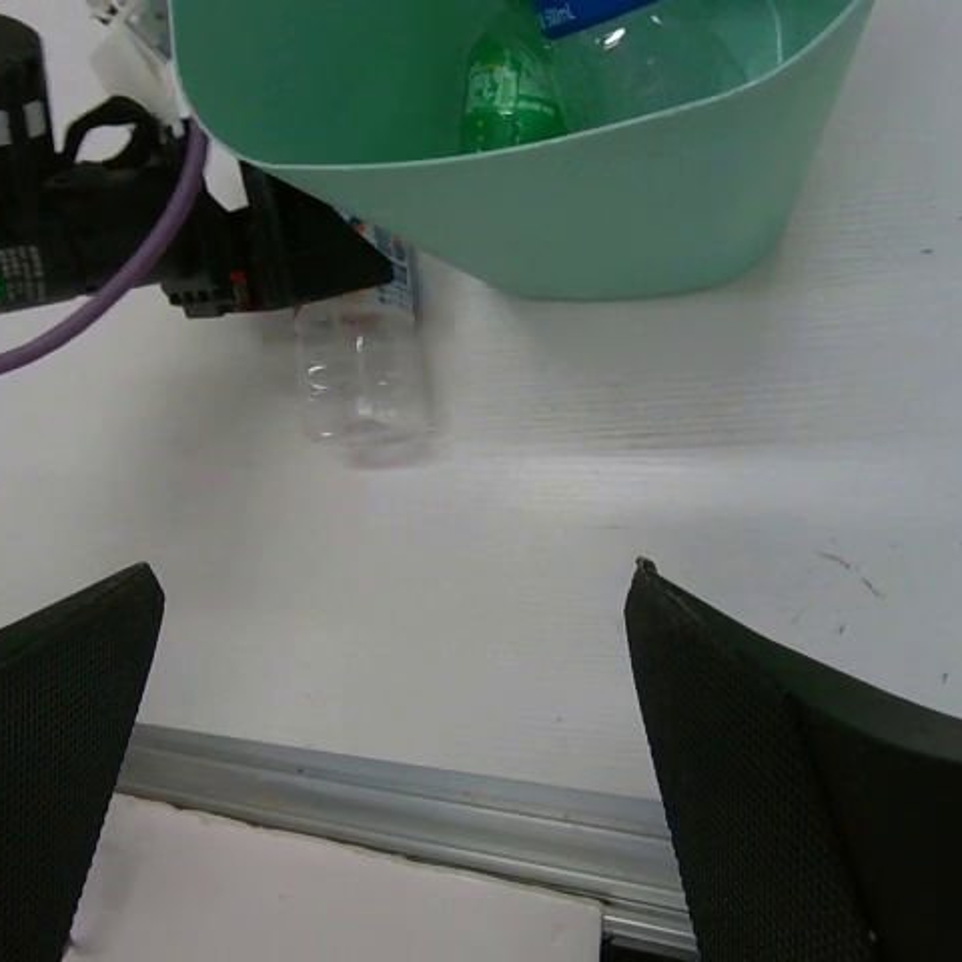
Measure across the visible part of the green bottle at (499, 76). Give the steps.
Physical size ≈ 4.5 cm
Endpoints: (468, 83), (551, 65)
Apparent size = √((551 - 468)² + (83 - 65)²) = 85 px
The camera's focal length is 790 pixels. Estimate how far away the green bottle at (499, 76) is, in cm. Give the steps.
Distance from the camera = focal length · physical size / apparent size = 790 · 4.5 / 85 = 41.8 cm
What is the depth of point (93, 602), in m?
0.12
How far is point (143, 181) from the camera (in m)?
0.36
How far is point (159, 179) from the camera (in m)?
0.36
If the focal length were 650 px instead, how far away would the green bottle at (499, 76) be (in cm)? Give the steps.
Distance from the camera = focal length · physical size / apparent size = 650 · 4.5 / 85 = 34.4 cm
